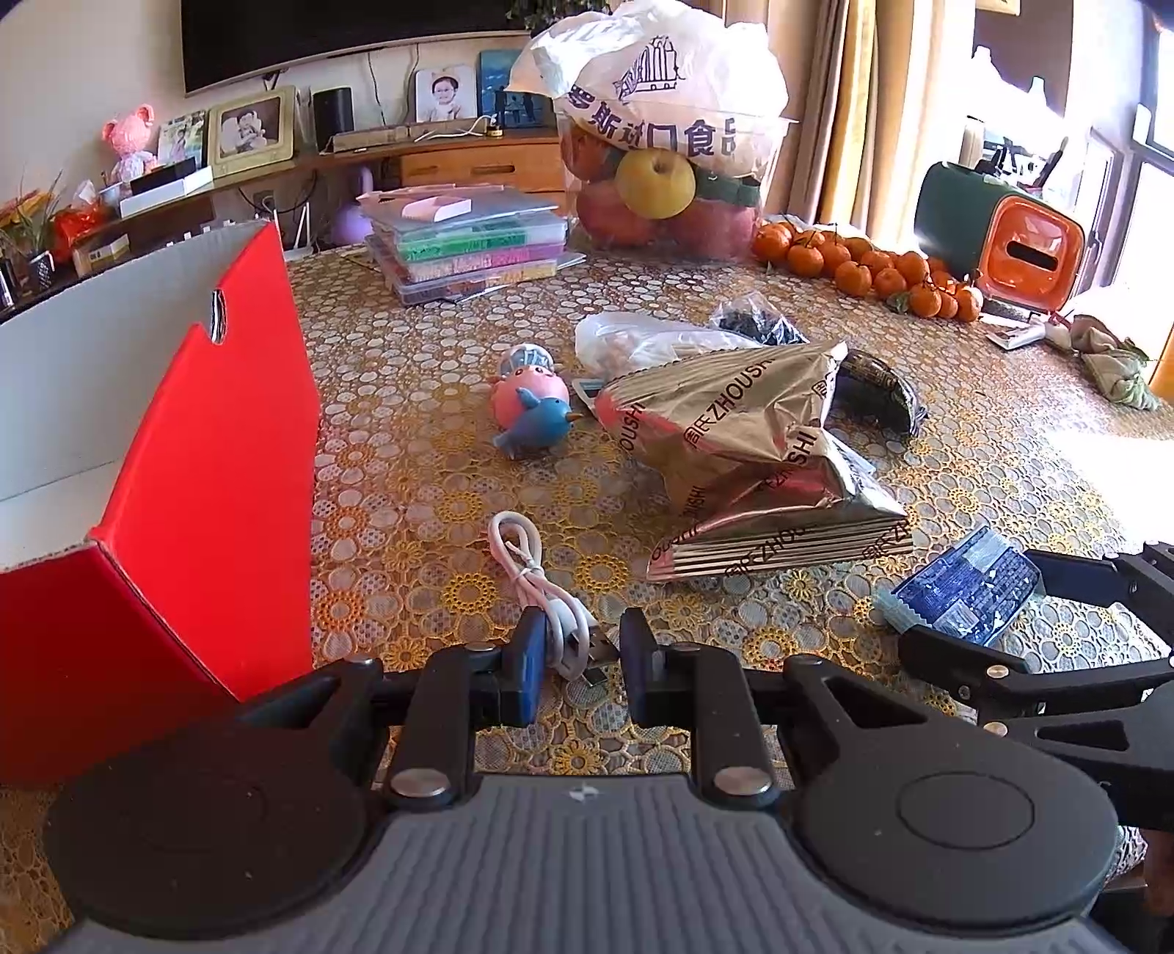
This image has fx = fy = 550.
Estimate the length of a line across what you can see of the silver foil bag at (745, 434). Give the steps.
Real size ≈ 8.0 cm
Endpoints: (730, 351), (770, 569)
Size in pixels = √((770 - 730)² + (569 - 351)²) = 222 px
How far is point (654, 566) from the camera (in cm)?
19.9
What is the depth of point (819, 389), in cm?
17.0
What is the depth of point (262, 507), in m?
0.154
